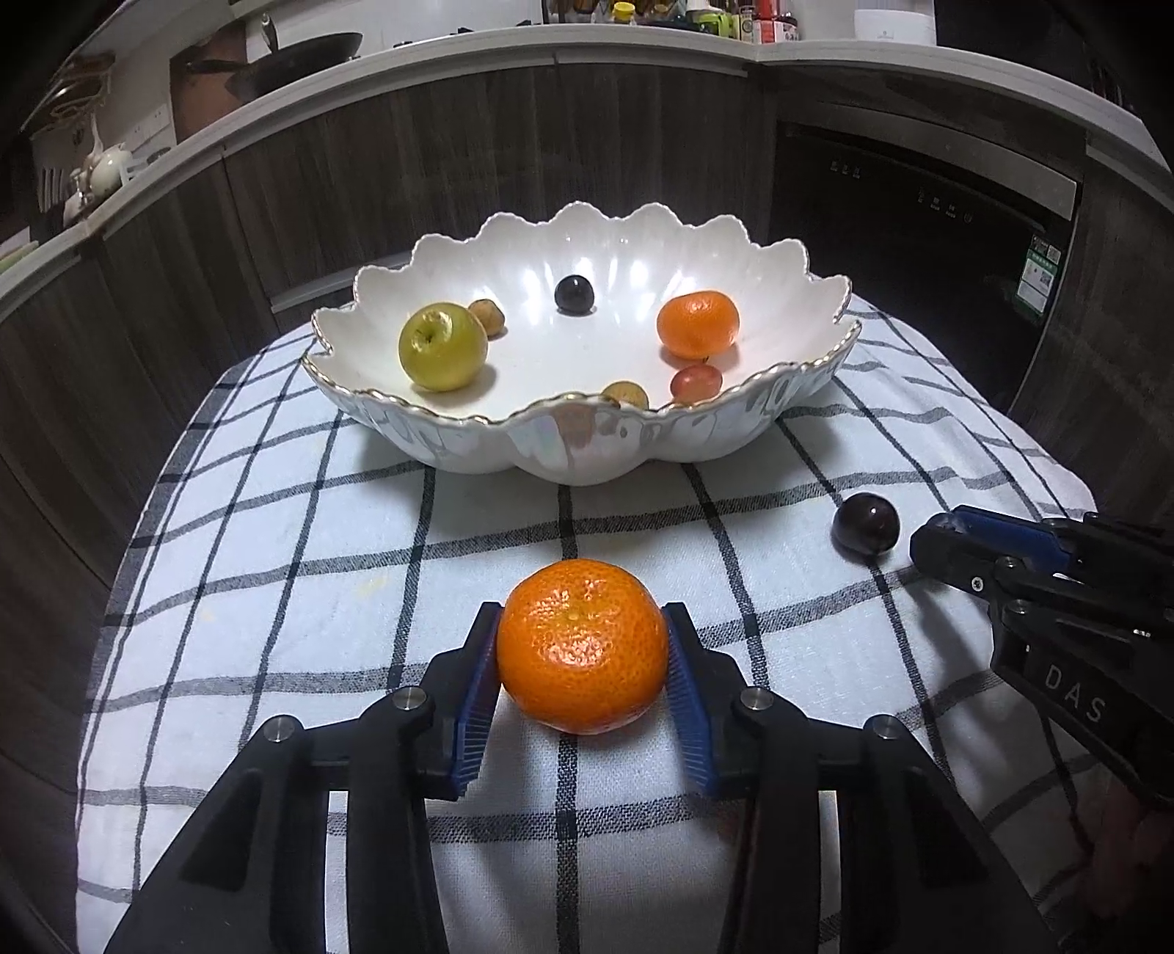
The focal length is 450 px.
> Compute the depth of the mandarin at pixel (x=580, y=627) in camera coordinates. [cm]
9.8
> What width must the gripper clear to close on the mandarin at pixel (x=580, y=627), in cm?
4.0
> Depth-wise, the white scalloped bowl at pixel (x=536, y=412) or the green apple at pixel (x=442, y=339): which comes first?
white scalloped bowl
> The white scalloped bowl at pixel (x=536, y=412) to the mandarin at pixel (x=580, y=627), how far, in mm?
57
